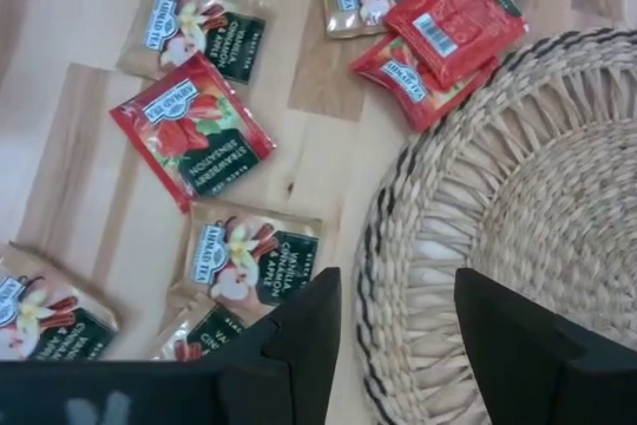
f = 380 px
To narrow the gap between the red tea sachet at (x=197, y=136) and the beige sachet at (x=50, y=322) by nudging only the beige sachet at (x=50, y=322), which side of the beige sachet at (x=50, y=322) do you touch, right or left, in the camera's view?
Left

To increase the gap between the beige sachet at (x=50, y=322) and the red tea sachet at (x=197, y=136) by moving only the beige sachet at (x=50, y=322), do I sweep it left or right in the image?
Left

